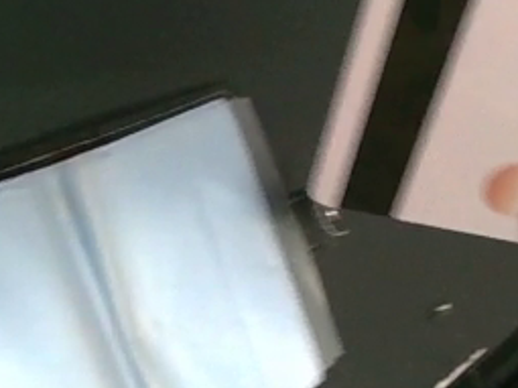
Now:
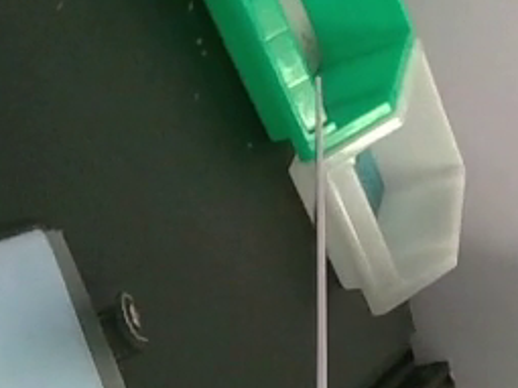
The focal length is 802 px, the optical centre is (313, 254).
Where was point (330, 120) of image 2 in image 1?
out of view
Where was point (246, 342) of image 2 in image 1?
hidden
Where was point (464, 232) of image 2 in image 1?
out of view
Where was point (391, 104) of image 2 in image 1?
out of view
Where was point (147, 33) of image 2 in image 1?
out of view
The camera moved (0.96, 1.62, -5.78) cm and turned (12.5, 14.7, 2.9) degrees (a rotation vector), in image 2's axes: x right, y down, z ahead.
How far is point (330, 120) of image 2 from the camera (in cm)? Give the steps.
Same point in image 1: out of view, so can't triangulate
Depth by eye ≈ 49.4 cm
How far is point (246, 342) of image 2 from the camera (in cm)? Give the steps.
Same point in image 1: hidden, so can't triangulate
Depth by eye ≈ 41.5 cm
